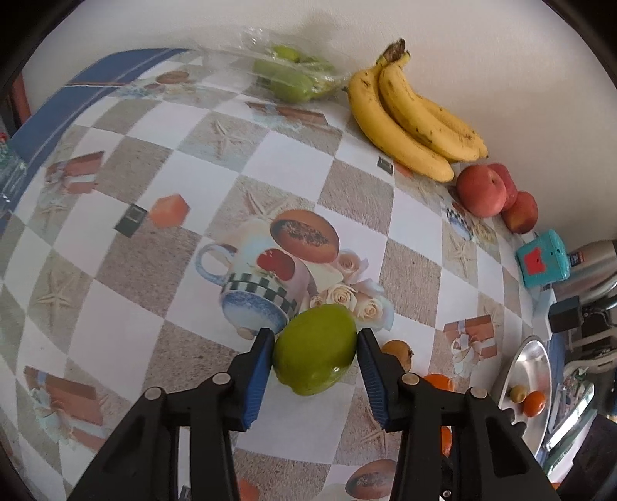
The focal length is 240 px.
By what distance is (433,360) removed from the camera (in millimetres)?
173

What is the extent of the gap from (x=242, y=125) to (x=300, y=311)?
0.18 metres

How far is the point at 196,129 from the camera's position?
16.9cm

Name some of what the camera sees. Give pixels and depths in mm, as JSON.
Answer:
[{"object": "checkered printed tablecloth", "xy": [269, 162], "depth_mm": 183}, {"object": "green fruit", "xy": [314, 348], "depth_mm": 103}]

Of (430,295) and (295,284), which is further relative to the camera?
(430,295)

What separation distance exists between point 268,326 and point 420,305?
4.96 inches

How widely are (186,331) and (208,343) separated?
1.6 centimetres

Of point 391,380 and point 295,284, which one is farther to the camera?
point 295,284

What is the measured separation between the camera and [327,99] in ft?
0.83

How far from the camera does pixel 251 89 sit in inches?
8.62

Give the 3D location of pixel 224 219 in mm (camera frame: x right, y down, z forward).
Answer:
(-62, -37, 157)

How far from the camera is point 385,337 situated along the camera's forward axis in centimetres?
16.6

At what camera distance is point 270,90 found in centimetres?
22.3

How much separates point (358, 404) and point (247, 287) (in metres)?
0.11

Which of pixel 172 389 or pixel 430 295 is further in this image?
pixel 430 295

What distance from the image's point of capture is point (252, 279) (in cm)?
15.0

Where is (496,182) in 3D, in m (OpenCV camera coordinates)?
(0.242, -0.116, 0.225)

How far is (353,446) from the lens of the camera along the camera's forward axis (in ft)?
0.43
